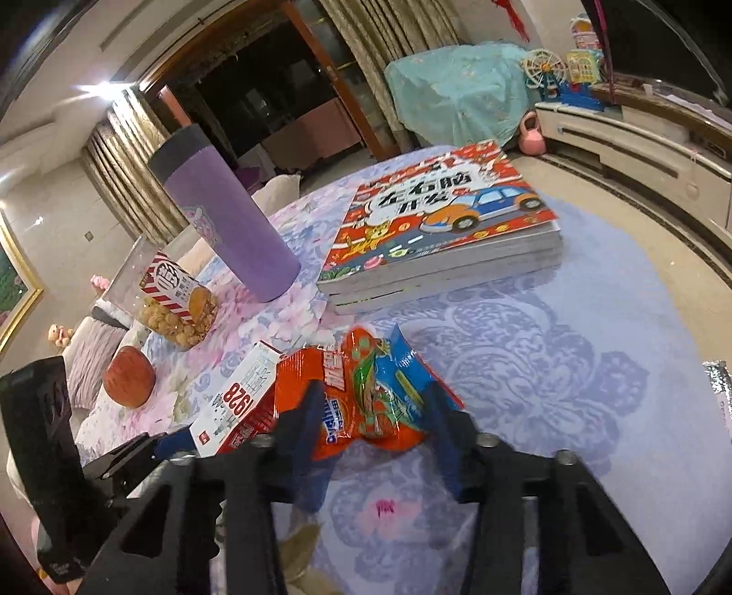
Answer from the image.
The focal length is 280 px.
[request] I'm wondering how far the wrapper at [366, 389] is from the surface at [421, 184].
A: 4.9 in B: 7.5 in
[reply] B
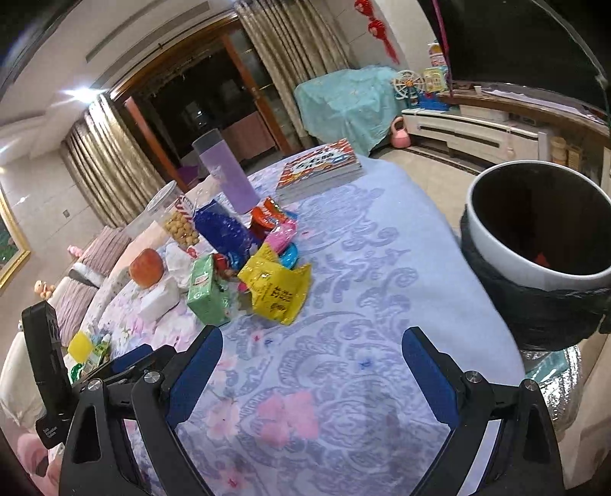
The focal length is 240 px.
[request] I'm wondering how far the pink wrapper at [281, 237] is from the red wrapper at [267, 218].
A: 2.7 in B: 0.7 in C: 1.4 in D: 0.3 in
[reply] A
